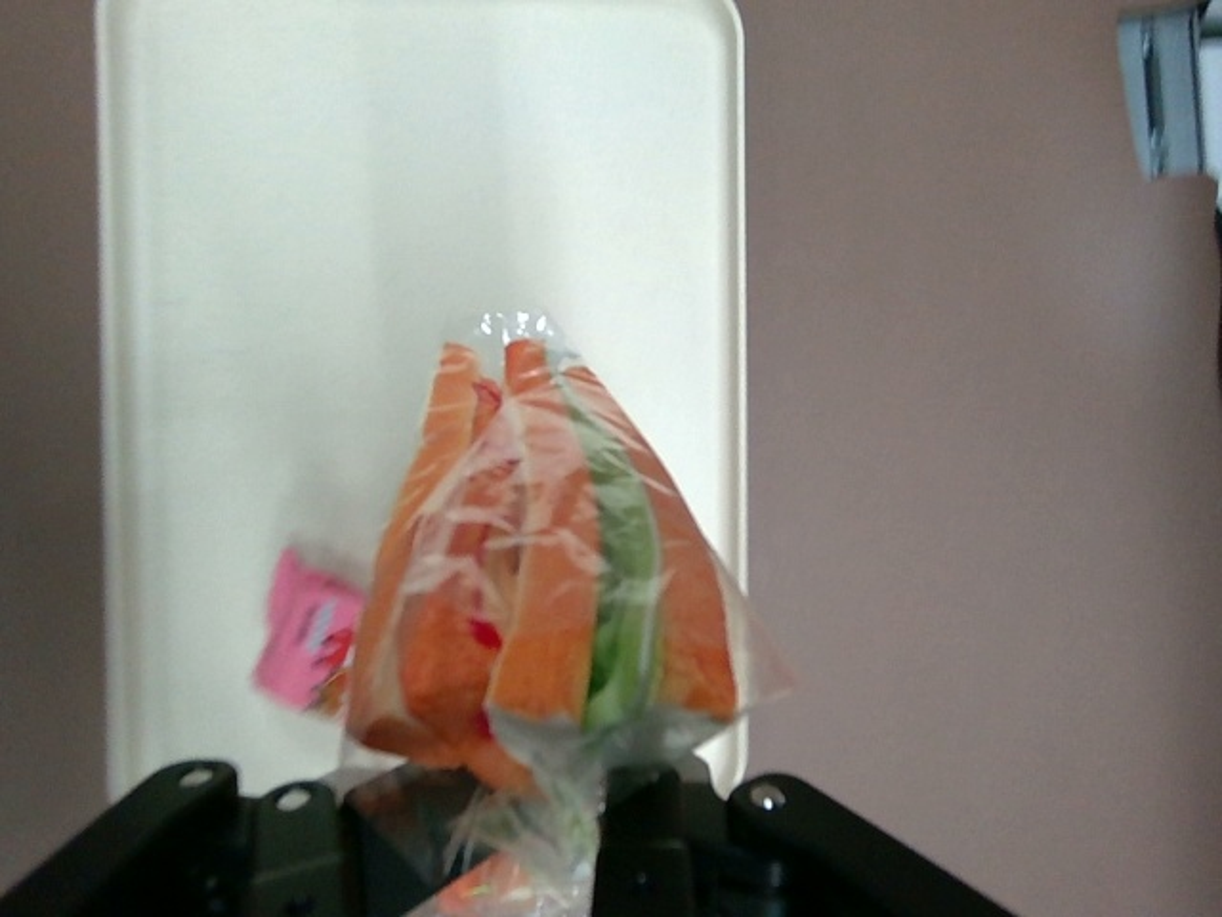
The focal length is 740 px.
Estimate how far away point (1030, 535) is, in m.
0.344
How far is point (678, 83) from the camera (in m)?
0.326
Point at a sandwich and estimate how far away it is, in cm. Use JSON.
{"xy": [537, 574], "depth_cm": 10.3}
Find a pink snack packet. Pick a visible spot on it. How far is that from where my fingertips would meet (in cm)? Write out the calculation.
Where the fingertips would meet: pixel (573, 712), depth ~ 15.5 cm
Pink snack packet: pixel (304, 627), depth ~ 28.3 cm
Forward = object depth - fingertip depth = 28.3 - 15.5 = 12.8 cm
Right of the fingertips ~ -11.2 cm
Down from the fingertips ~ 1.2 cm
Distance = sqrt(forward**2 + right**2 + down**2) = sqrt(12.8**2 + (-11.2)**2 + 1.2**2) = 17.1 cm
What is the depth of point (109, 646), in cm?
30.8
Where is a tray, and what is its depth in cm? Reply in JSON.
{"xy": [251, 232], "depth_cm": 31.1}
